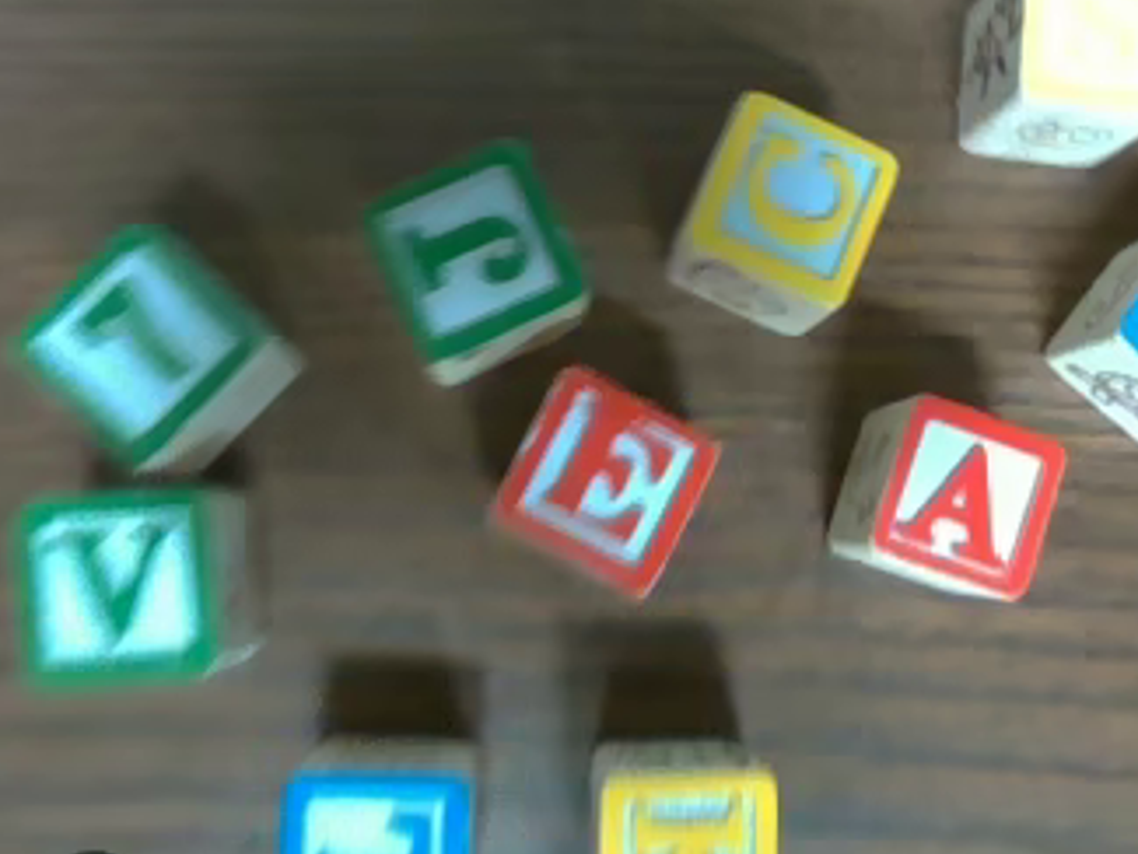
Query: Verify: width of the red-framed cube located at (x=611, y=477) > 0.01 m? Return a boolean.
Result: true
Query: The yellow-faced cube located at (x=688, y=810) is how far from the camera? Roughly is fine. Reply in plain English.
Result: 0.19 m, roughly.
Query: How far would I have to move to get from the yellow-faced cube located at (x=688, y=810) to the green-framed cube located at (x=470, y=239) in a straight line? Roughly is fine. Reply in plain English.
Result: Around 0.10 m.
